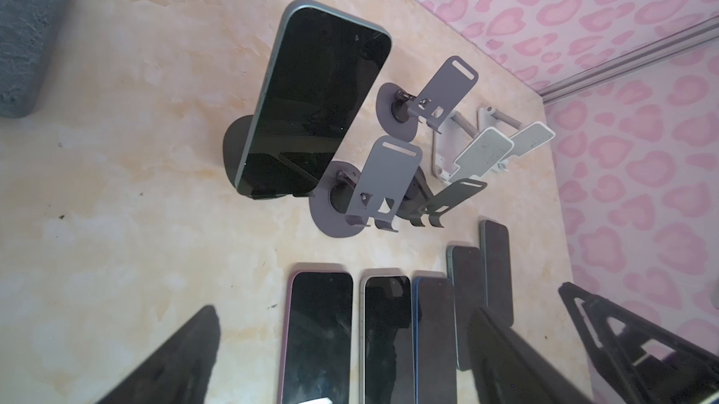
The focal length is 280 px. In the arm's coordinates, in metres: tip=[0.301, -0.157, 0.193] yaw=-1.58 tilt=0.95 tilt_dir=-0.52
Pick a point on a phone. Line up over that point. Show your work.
Phone: pixel (315, 355)
Spot straight below the gripper: (216, 288)
Offset right in the image ≈ 0.095 m
Offset up in the image ≈ -0.060 m
Image right, in the arm's axes = (cos(yaw), sin(yaw)) = (cos(-1.58), sin(-1.58)) = (-0.009, -1.000)
Image up, in the arm's axes = (-sin(yaw), cos(yaw)) = (1.000, -0.009)
Move = offset right · image right + offset up · image up = 0.095 · (-0.009, -1.000) + (-0.060) · (1.000, -0.009) = (-0.061, -0.094) m
New position = tip + move = (0.301, -0.157) + (-0.061, -0.094) = (0.240, -0.251) m
Distance to move = √((-0.061)² + (-0.094)²) = 0.112 m
Lined up before moving (within 0.02 m)? 0.112 ≥ 0.02, so no
